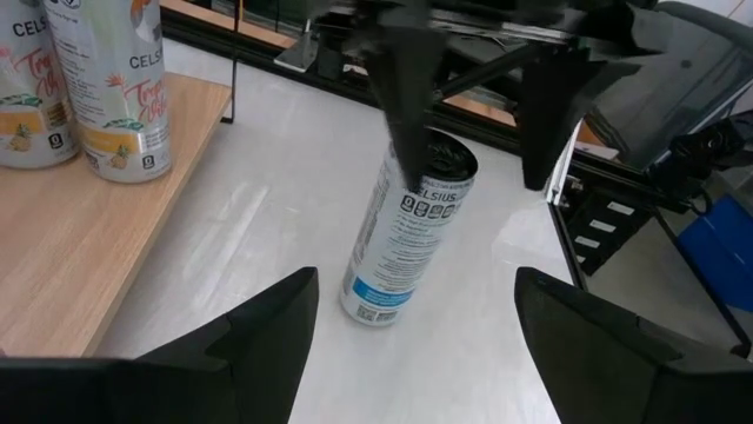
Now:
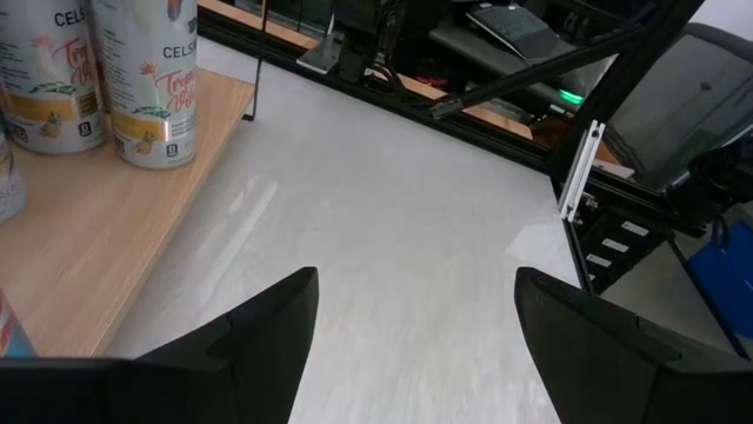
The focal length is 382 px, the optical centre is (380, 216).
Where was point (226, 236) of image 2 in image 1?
[210, 241]
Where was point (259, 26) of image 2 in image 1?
[232, 27]
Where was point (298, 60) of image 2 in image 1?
[275, 60]
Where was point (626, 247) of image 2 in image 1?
[613, 227]
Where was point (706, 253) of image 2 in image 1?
[695, 229]
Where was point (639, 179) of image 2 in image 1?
[623, 159]
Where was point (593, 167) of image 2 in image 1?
[577, 151]
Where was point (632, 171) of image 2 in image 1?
[616, 152]
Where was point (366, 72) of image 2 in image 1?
[345, 68]
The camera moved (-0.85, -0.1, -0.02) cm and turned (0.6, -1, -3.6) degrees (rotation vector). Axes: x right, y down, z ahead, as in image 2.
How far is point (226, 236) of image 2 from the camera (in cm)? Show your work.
In image 1: (210, 241)
Lens distortion: small
Corrected for the turn = (210, 241) rotated by (-0.6, 1, 3.6) degrees = (216, 234)
Parallax in x = 216 − 226 = -10 px
Pixels from centre = 216 − 380 = -164 px
Depth = (focal length × move right − pixels from centre × move ahead) ÷ parallax = (382 × (-0.85) − (-164) × (-0.02)) ÷ (-10) = (-324.7 − 3.28) ÷ (-10) = -327.98 ÷ (-10) = 32.8 cm
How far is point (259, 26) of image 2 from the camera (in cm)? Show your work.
In image 1: (232, 27)
Lens distortion: small
Corrected for the turn = (232, 27) rotated by (-0.6, 1, 3.6) degrees = (252, 25)
Parallax in x = 252 − 259 = -7 px, too small to triangulate
Depth by eye ≈ 63.9 cm
